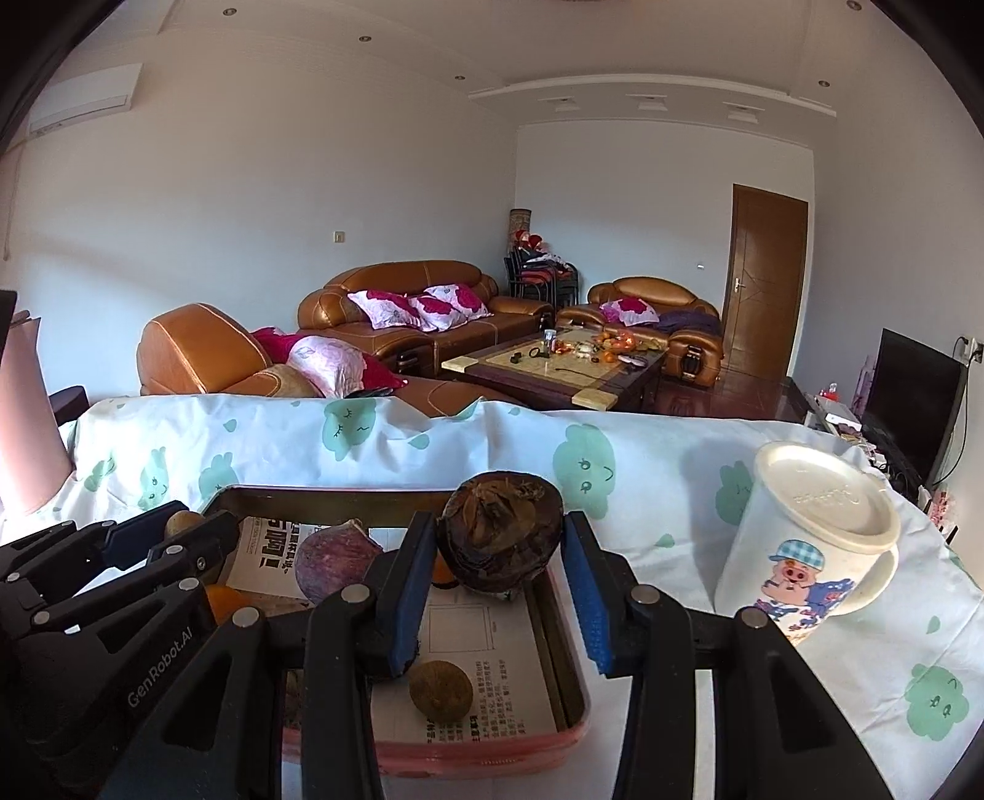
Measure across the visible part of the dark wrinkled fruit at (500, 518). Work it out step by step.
True span ~ 3.9 cm
Edge pixels: (494, 593), (504, 471)
Span in the image = sqrt((504 - 494)**2 + (593 - 471)**2) = 122 px
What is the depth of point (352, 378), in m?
1.299
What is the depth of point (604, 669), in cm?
6.2
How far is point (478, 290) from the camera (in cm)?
346.6
